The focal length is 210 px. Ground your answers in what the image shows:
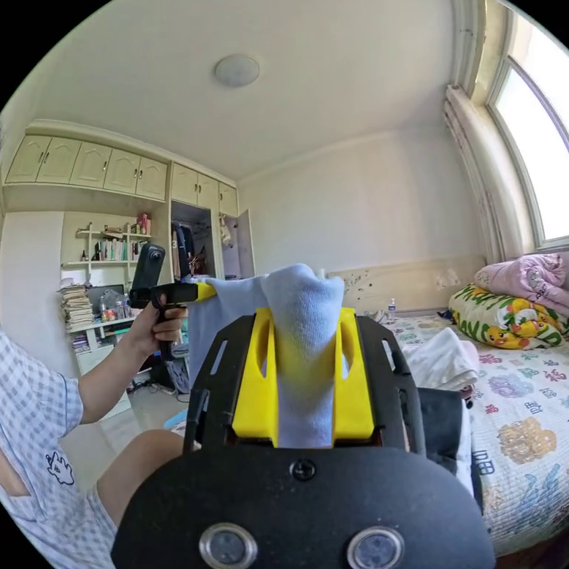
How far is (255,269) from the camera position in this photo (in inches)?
152.10

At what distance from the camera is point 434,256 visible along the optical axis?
7.941ft

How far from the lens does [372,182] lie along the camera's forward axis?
2.860 metres

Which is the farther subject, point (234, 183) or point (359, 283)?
point (234, 183)

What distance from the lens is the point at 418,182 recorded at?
98.75 inches

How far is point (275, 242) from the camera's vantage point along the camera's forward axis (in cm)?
367.9

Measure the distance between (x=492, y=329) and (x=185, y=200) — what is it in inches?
159.27

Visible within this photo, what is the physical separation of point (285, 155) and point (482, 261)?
3702 millimetres

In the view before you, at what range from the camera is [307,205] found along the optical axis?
11.095ft

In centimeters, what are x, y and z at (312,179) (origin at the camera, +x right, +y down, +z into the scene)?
(44.8, -182.4, 334.8)

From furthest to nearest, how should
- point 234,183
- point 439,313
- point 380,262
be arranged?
1. point 234,183
2. point 380,262
3. point 439,313

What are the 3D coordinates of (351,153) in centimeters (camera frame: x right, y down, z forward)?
(104.6, -222.5, 302.0)

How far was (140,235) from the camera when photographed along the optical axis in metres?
2.923

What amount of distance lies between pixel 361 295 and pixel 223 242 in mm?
2679

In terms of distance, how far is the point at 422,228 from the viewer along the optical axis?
2508mm

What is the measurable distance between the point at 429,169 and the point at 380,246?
1480 millimetres

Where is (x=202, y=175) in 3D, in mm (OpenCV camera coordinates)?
(-1513, -2005, 3434)

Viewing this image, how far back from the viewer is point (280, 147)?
3.316m

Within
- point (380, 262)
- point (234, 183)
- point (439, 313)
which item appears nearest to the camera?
point (439, 313)

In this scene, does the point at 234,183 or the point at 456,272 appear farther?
the point at 234,183

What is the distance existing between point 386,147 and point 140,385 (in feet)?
17.566

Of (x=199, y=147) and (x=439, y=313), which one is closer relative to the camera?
(x=439, y=313)

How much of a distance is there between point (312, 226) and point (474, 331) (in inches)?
108.25
